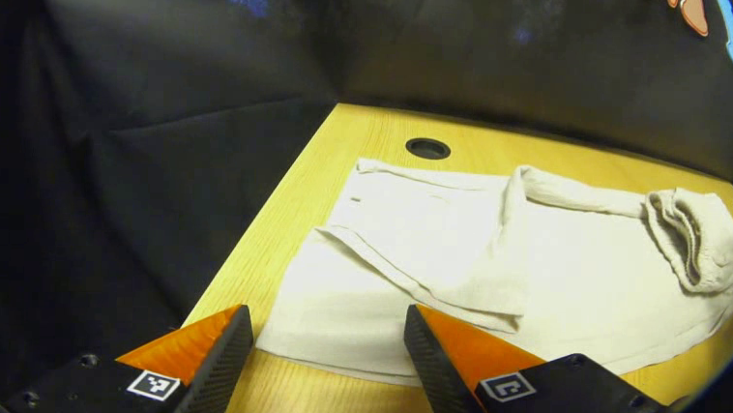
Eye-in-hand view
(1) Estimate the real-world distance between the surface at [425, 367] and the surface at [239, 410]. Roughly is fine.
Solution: roughly 4 inches
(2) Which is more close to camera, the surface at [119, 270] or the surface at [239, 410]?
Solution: the surface at [239, 410]
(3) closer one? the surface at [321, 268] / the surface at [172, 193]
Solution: the surface at [321, 268]
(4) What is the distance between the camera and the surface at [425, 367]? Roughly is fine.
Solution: roughly 5 inches
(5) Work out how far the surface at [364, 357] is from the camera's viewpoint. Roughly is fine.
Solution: roughly 6 inches
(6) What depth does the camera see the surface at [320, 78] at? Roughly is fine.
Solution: roughly 16 inches
